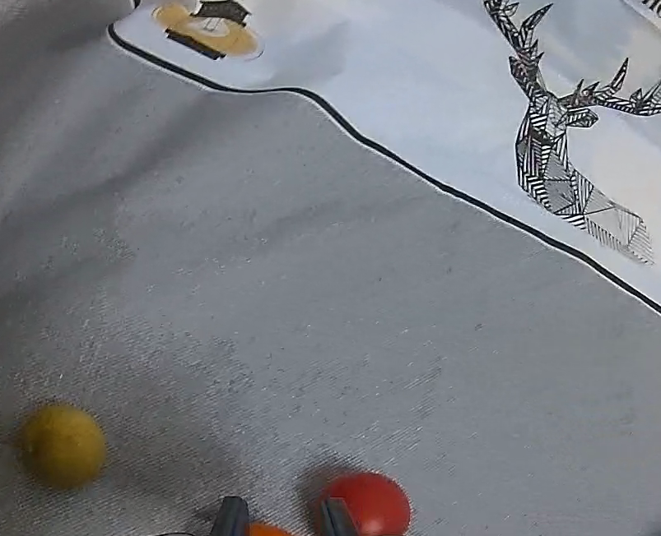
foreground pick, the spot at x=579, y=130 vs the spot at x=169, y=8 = the spot at x=169, y=8
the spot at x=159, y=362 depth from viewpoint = 21.3 centimetres
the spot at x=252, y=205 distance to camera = 26.1 centimetres
